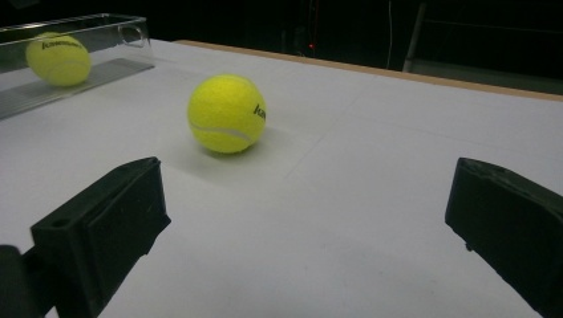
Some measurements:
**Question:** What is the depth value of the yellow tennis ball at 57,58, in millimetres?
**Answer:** 344

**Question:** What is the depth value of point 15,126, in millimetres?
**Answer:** 298

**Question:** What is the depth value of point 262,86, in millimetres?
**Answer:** 388

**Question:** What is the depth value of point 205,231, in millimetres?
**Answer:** 182

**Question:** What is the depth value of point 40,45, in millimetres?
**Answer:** 325

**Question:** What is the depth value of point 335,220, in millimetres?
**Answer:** 189

